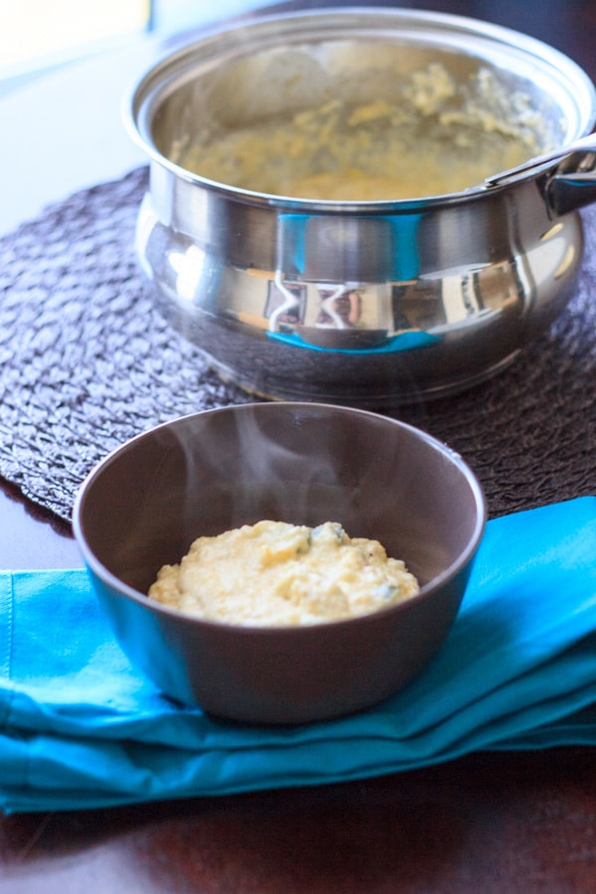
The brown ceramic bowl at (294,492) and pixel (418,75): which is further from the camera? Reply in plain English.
Pixel (418,75) is the more distant one.
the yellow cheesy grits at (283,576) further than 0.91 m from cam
No
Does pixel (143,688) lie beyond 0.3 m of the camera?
Yes
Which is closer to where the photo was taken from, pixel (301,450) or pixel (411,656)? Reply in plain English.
Pixel (411,656), it seems.
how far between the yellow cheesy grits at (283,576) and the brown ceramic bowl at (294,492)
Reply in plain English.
Best guess: 0.071 m.
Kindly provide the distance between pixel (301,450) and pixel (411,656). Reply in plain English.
Close to 0.109 m.
